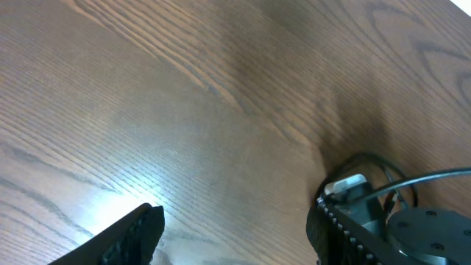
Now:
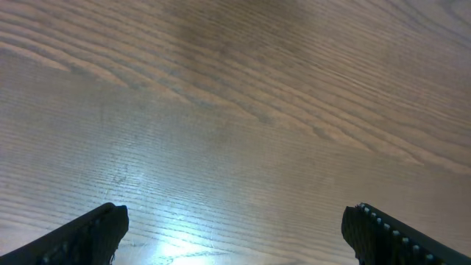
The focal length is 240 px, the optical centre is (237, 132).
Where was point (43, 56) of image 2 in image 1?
[192, 74]
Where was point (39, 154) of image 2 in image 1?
[163, 144]
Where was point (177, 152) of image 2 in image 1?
[262, 173]
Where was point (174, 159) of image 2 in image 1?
[258, 177]
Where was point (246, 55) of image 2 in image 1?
[334, 111]
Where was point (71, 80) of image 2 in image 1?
[204, 96]
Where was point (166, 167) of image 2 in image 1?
[251, 182]
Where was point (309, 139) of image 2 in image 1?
hidden
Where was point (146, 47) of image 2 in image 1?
[264, 86]
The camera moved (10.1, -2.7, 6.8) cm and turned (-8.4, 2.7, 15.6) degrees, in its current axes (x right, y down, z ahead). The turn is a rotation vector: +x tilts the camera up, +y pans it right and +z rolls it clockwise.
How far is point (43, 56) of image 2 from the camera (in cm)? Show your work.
In image 1: (192, 74)
Lens distortion: small
Without the rotation = (192, 74) rotated by (8.4, -2.7, -15.6) degrees = (158, 52)
Shift in x = 158 − 43 = 115 px
Pixels from centre = 158 − 237 = -79 px
Depth = (focal length × move right − pixels from centre × move ahead) / shift = (240 × 10.1 − (-79) × 6.8) / 115 = (2424 − (-537.2)) / 115 = 2961.2 / 115 = 25.7 cm
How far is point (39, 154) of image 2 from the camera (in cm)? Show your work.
In image 1: (163, 144)
Lens distortion: small
Without the rotation = (163, 144) rotated by (8.4, -2.7, -15.6) degrees = (152, 130)
Shift in x = 152 − 39 = 113 px
Pixels from centre = 152 − 237 = -85 px
Depth = (focal length × move right − pixels from centre × move ahead) / shift = (240 × 10.1 − (-85) × 6.8) / 113 = (2424 − (-578)) / 113 = 3002 / 113 = 26.6 cm
